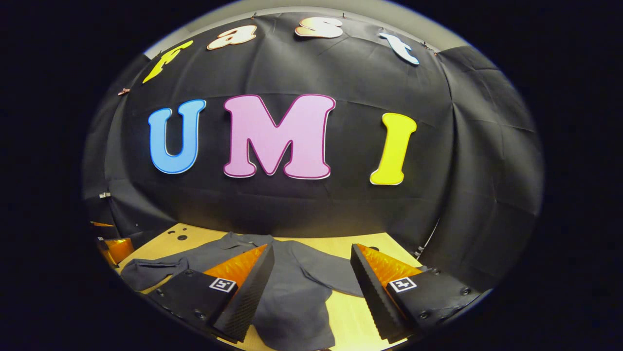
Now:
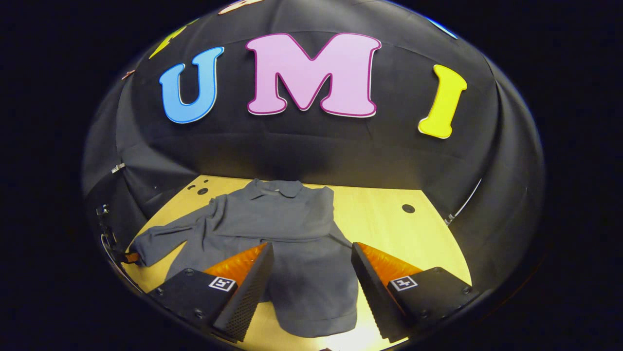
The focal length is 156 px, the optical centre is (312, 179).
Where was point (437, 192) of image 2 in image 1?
[401, 231]
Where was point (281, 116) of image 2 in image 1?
[251, 179]
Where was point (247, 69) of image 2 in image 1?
[224, 129]
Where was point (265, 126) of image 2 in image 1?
[238, 187]
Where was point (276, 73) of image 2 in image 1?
[248, 139]
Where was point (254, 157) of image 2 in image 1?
[229, 212]
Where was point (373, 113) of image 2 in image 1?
[327, 174]
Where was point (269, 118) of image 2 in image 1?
[241, 181]
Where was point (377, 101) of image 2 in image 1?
[331, 162]
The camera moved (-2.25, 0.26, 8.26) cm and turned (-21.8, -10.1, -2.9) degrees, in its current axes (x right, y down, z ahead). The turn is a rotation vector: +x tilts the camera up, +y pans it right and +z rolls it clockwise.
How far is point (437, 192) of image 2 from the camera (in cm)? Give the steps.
Match in image 1: (401, 231)
Lens distortion: too large to triangulate
Depth by eye ≈ 57.9 cm
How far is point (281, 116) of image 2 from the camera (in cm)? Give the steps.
Match in image 1: (251, 179)
Lens distortion: too large to triangulate
Depth by eye ≈ 40.7 cm
